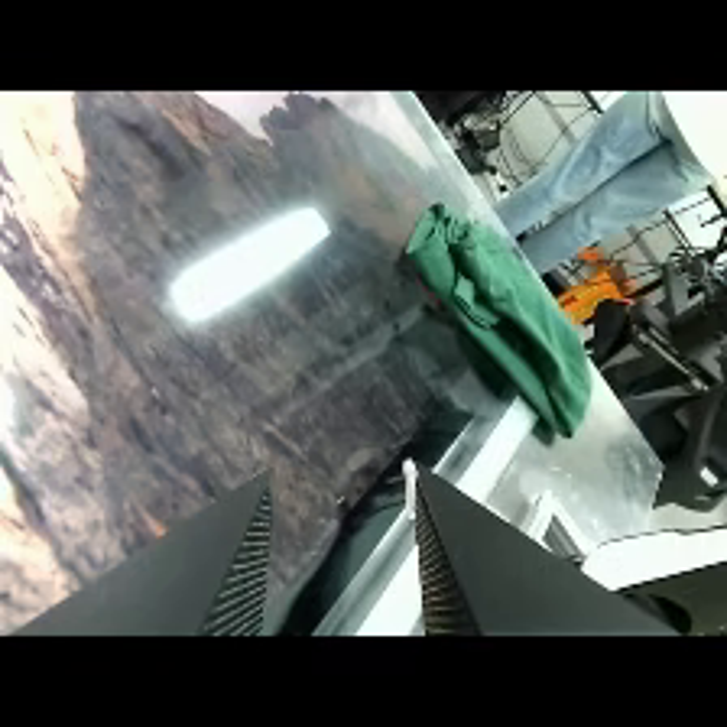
From the camera, how far is the spot at pixel (475, 219) (mm)? Leave out the unit. 1142
Say the depth of the spot at pixel (180, 439). Answer in mm. Leave out the unit. 609
Of the spot at pixel (371, 141) and the spot at pixel (309, 475), which is a longer way from the camera? spot at pixel (371, 141)
How far is the spot at pixel (352, 290) from me, looking through this camera (mm)? Leave out the unit. 854
Let me know the depth of the spot at pixel (69, 426). Answer in mm. Leave out the unit. 545
Estimate the distance from the camera to the spot at pixel (34, 417). Answer in mm. Leave out the unit. 530
